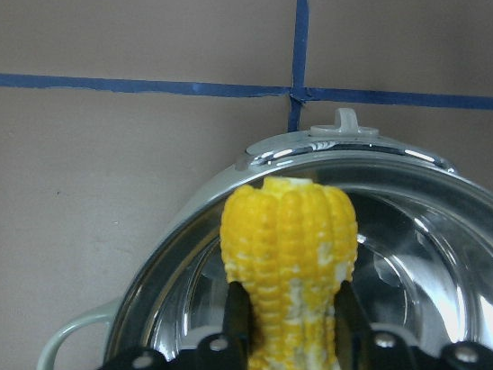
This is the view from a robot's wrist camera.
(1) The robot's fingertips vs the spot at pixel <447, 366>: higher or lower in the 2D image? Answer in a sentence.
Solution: In the 2D image, the robot's fingertips appear higher than the spot at pixel <447, 366>.
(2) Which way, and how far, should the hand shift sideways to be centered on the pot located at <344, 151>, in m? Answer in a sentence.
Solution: The lateral shift required before the jaws line up with the pot located at <344, 151> is 0.028 metres right.
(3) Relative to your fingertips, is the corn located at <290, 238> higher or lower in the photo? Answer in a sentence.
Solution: In the photo, the corn located at <290, 238> appears higher than the fingertips.
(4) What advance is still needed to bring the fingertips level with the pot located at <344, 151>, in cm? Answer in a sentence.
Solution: Along the gripper's pointing direction, the pot located at <344, 151> lies ahead of the fingertips by 4.1 centimetres.
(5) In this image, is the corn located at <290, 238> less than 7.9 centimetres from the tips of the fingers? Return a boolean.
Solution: True
